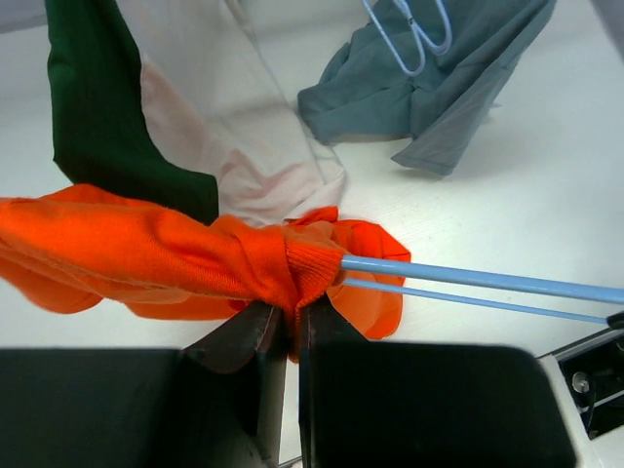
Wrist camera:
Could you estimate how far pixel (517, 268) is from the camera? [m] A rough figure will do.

0.58 m

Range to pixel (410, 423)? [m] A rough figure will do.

0.03 m

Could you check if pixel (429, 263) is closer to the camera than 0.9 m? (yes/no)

yes

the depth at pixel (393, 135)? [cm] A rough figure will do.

59 cm

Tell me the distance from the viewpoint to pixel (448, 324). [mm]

550 mm

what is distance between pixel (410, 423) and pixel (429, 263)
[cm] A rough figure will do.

56 cm

